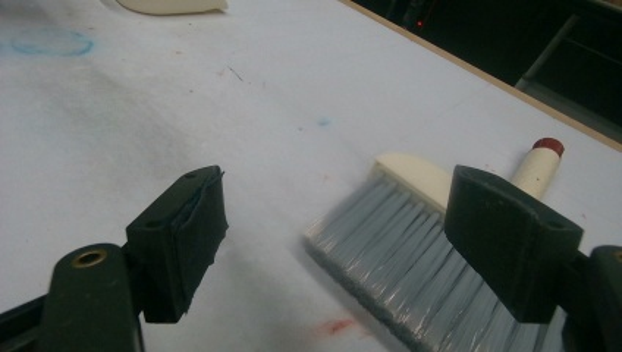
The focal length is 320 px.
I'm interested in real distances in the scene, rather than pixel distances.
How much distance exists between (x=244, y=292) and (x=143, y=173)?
0.09 m

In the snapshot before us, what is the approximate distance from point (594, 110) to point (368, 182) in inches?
64.32

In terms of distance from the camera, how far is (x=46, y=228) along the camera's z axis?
0.14 meters

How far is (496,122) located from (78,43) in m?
0.38

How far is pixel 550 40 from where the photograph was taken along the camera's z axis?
1303 mm

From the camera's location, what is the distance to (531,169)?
0.23 m

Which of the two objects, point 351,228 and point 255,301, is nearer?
point 255,301

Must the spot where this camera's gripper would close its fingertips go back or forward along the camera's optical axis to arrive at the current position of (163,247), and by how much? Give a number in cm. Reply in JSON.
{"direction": "back", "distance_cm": 4.9}

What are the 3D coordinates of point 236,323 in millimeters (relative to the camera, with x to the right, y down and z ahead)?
(-30, 60, 128)

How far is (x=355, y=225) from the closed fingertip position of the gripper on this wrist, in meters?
0.06

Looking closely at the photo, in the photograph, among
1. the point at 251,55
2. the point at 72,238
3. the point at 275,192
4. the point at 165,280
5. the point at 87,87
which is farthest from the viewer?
the point at 251,55

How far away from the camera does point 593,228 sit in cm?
23.1

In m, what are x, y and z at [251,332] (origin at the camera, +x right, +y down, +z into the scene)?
(-0.024, 0.063, 0.127)

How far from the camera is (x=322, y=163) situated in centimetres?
21.0

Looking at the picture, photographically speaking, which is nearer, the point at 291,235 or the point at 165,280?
the point at 165,280

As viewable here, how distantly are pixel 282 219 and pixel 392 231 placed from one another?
2.29 inches

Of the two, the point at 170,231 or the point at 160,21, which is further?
the point at 160,21

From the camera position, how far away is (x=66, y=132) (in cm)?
17.6

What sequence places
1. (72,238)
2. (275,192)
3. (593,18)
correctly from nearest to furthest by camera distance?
(72,238)
(275,192)
(593,18)

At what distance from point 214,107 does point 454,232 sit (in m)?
0.18

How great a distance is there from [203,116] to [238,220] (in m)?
0.09

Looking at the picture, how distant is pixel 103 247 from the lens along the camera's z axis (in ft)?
0.21

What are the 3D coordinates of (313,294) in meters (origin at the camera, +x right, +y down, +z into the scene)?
(0.001, 0.054, 0.145)

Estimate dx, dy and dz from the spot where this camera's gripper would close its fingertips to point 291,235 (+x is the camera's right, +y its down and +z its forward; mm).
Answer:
(-19, 24, 52)

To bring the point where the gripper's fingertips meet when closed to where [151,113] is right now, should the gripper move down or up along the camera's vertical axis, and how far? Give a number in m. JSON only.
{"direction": "up", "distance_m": 0.046}

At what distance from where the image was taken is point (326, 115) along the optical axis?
0.25 metres

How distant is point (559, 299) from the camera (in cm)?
6.6
